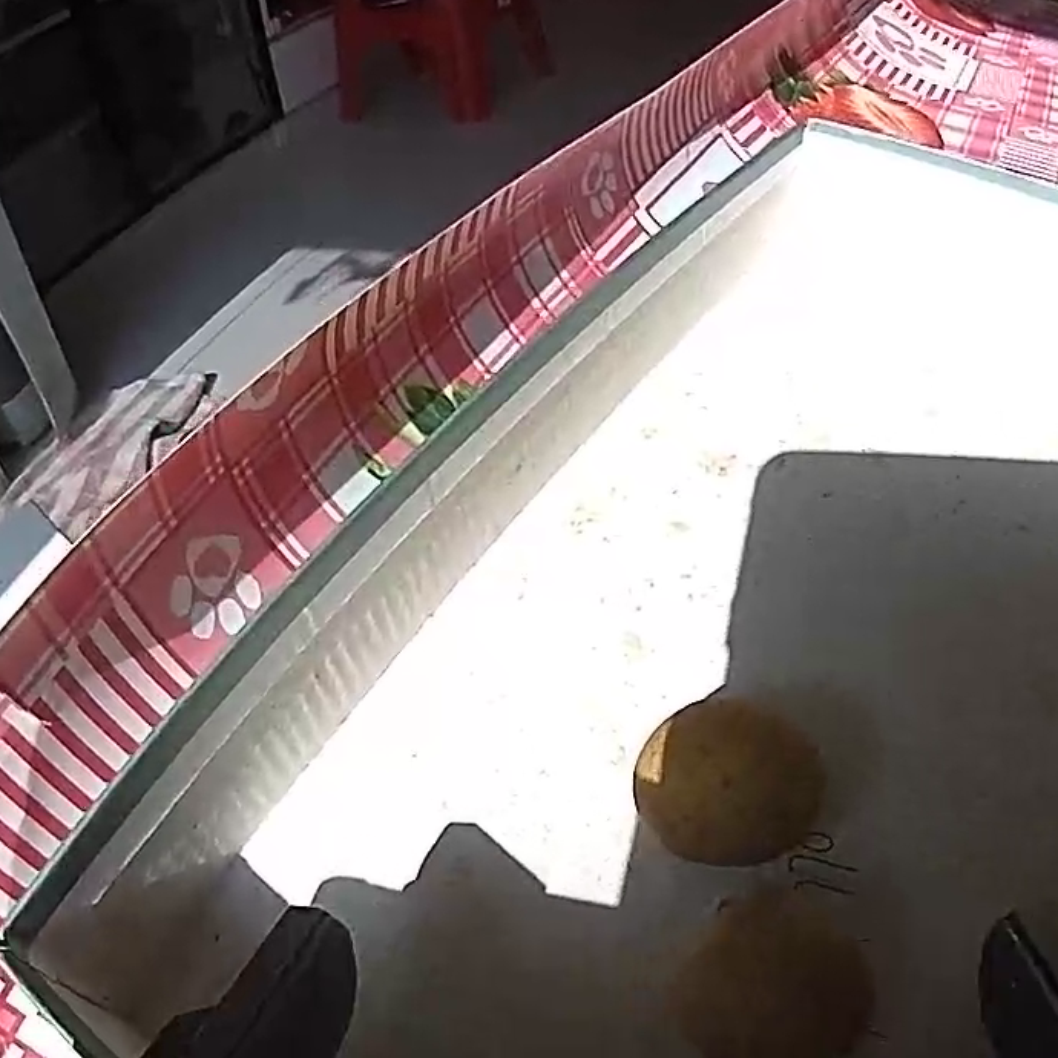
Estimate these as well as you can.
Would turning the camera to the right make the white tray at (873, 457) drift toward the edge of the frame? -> no
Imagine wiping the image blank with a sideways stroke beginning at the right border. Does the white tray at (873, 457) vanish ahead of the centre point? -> yes
